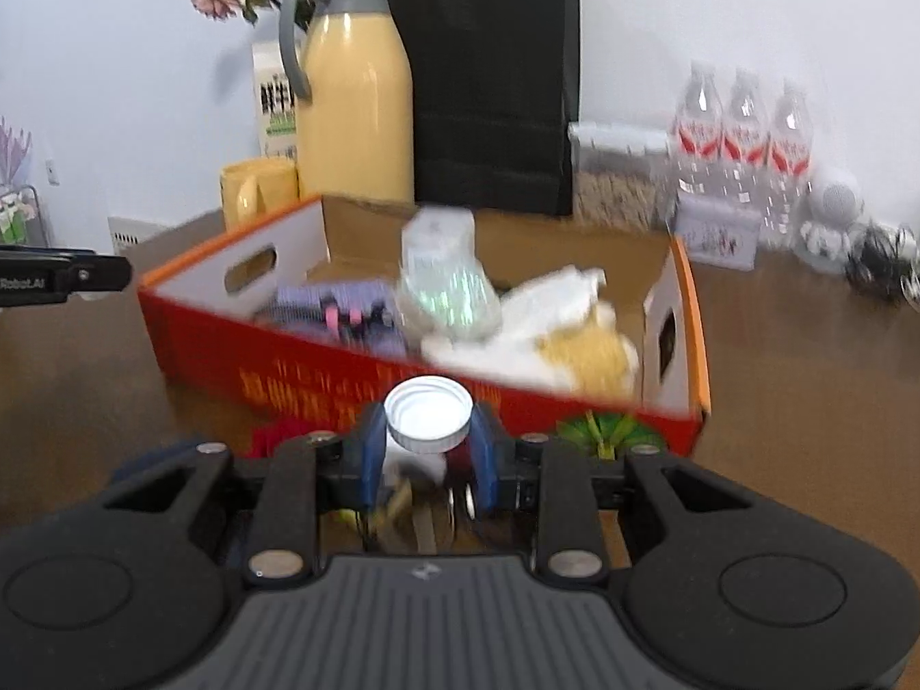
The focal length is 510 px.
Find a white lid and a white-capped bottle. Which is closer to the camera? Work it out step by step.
White lid: pixel (428, 410), depth ≈ 13.5 cm
White-capped bottle: pixel (698, 123), depth ≈ 55.3 cm
Comparison: 13.5 < 55.3
Closer: white lid
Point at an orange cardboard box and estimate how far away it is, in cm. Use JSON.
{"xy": [261, 262], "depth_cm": 42.1}
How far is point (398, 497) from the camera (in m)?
0.222
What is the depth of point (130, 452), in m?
0.258
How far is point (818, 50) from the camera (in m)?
0.465
